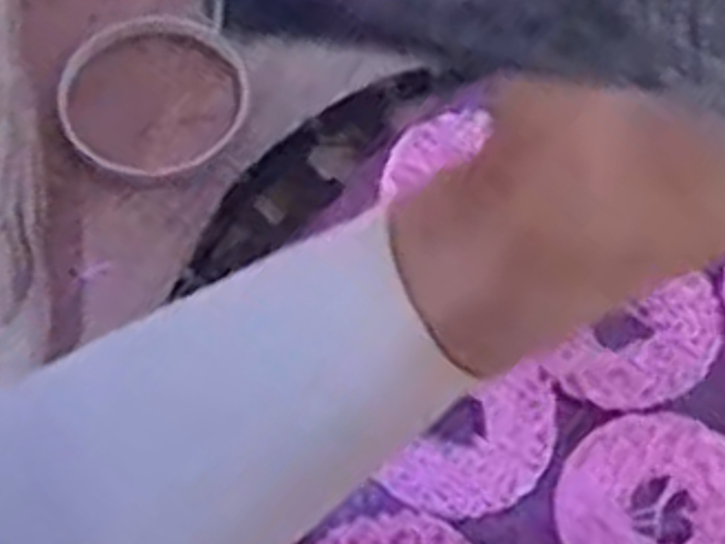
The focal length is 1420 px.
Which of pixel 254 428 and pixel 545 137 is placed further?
pixel 254 428

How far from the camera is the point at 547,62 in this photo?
234mm

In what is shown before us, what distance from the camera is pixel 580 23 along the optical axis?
0.24 meters

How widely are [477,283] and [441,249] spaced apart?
0.037 ft

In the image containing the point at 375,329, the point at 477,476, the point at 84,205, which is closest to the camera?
the point at 375,329

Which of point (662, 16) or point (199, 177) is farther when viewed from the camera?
point (199, 177)

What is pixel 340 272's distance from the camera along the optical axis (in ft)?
1.13

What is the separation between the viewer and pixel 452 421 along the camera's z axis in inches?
23.13

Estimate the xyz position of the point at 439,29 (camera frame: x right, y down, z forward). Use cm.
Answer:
(1.2, -3.9, 22.6)

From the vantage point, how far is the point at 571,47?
23.6cm

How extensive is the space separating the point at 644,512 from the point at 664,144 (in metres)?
0.31

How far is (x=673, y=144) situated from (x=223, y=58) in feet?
1.36

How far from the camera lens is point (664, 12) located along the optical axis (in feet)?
0.80

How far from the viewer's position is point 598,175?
299 millimetres

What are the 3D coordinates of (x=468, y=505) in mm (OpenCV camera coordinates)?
(42, 92, 567)

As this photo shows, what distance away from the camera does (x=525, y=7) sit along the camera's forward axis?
0.762ft

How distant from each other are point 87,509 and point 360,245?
0.346ft

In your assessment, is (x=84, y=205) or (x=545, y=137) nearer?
(x=545, y=137)

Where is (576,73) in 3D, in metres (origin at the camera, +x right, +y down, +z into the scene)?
(0.036, -0.033, 0.236)

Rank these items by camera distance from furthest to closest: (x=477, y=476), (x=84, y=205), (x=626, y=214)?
(x=84, y=205) > (x=477, y=476) > (x=626, y=214)

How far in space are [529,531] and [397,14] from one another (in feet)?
1.23

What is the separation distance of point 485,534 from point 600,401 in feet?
0.25

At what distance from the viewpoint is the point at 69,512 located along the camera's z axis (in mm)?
376
